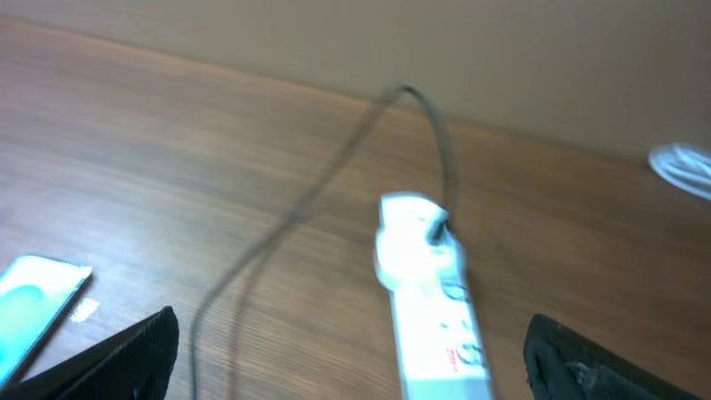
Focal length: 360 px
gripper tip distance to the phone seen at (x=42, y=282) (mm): 351
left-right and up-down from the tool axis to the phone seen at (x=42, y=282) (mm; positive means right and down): (-273, 126)
